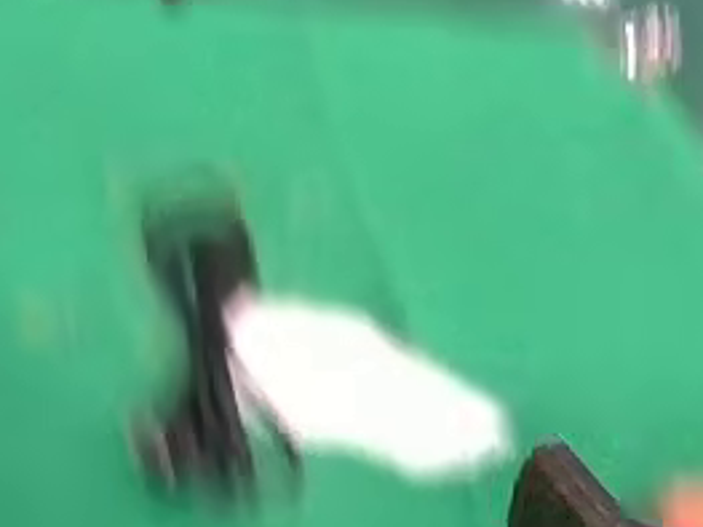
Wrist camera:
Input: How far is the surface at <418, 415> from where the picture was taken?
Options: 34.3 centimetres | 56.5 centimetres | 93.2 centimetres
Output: 56.5 centimetres
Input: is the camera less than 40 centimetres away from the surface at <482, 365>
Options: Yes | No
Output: No
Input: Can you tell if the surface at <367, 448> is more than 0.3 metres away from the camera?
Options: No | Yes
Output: Yes
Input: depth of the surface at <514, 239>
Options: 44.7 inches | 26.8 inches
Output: 26.8 inches
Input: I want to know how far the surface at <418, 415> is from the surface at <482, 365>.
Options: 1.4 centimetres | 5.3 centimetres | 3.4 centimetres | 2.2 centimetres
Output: 5.3 centimetres
